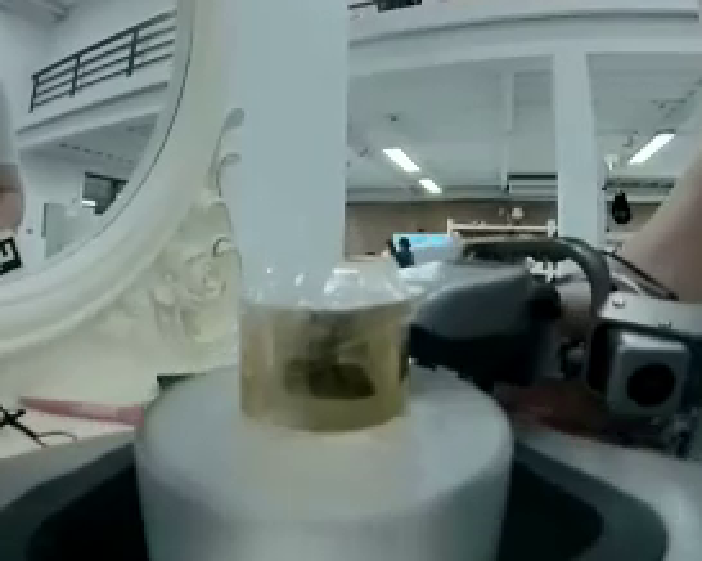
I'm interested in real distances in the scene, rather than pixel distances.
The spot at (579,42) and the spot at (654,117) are 205.2 centimeters apart.
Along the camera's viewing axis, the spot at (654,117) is 343.4 centimeters out.
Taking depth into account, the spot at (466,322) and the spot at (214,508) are 7.8 centimeters apart.
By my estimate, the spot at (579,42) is 224.1 centimeters from the camera.
